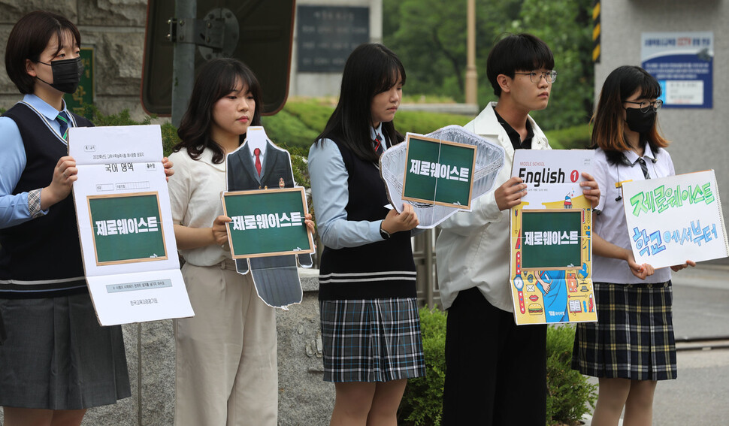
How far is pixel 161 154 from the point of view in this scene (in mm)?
6539

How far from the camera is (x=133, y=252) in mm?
6340

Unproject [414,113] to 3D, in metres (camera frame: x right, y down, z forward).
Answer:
(1.14, -2.28, 40.37)

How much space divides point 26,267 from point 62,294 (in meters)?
0.18

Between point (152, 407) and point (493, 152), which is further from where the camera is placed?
point (152, 407)

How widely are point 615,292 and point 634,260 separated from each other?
12.2 inches

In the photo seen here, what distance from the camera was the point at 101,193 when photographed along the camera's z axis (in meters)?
6.29

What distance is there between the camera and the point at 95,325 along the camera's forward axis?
6668 millimetres

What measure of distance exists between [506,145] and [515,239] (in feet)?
1.60

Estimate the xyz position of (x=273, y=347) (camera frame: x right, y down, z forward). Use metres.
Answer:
(-0.36, 0.54, 7.12)

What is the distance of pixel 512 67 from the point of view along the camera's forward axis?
7445 mm

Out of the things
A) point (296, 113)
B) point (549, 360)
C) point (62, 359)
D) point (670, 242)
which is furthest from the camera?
point (296, 113)

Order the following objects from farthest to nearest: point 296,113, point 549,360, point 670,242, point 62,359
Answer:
1. point 296,113
2. point 549,360
3. point 670,242
4. point 62,359

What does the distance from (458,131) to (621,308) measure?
1614 millimetres

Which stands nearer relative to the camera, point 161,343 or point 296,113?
point 161,343

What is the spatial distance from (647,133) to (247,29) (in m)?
2.54

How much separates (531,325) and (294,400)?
2461mm

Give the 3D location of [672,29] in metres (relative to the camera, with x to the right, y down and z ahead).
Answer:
(4.84, -2.88, 27.78)

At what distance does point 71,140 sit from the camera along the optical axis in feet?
20.4

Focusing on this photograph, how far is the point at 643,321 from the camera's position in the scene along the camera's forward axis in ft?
26.1

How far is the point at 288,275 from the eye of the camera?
6.70 m

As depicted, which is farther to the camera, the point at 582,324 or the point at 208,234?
the point at 582,324

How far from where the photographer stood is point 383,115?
23.2ft
